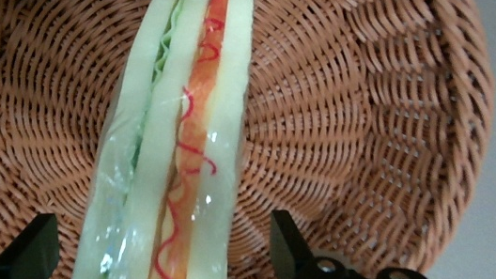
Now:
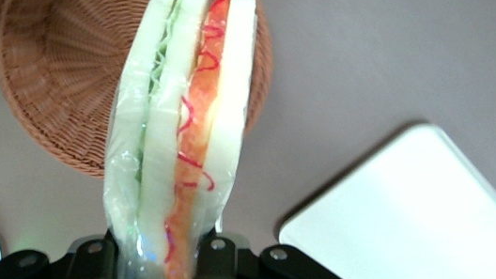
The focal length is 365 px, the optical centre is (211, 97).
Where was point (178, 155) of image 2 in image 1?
moved
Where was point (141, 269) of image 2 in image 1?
moved
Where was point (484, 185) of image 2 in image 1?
out of view
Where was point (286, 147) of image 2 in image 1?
out of view
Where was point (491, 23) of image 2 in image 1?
out of view
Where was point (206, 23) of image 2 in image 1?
moved
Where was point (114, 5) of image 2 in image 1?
hidden
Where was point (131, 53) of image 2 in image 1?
moved
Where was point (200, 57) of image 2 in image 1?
moved
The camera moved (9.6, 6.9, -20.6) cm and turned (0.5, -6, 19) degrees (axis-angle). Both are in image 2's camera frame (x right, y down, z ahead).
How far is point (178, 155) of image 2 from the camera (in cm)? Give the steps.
Match in image 1: it moved, so can't triangulate
Estimated depth: about 13.1 cm
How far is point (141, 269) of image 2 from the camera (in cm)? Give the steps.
Match in image 1: it moved, so can't triangulate
Estimated depth: about 12.0 cm
